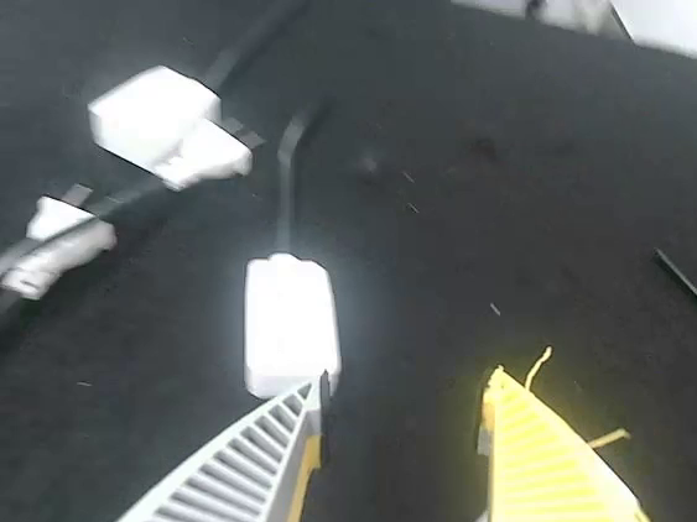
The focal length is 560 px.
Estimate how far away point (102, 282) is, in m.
0.21
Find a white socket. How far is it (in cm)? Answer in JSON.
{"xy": [287, 323], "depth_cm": 19.0}
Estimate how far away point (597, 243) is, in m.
0.29
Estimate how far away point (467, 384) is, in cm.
22.4
